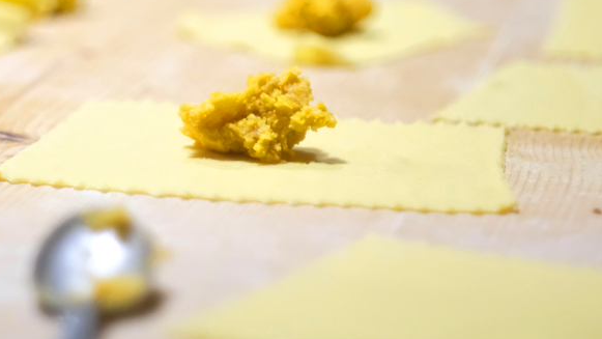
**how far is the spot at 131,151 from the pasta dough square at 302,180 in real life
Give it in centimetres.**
3.7 cm

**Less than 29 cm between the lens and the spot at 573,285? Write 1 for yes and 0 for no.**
1

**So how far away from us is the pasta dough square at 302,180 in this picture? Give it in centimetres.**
23.1 cm

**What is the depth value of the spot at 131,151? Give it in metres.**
0.241 m

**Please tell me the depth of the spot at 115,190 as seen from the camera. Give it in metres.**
0.230 m

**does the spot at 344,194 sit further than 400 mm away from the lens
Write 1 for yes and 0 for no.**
0

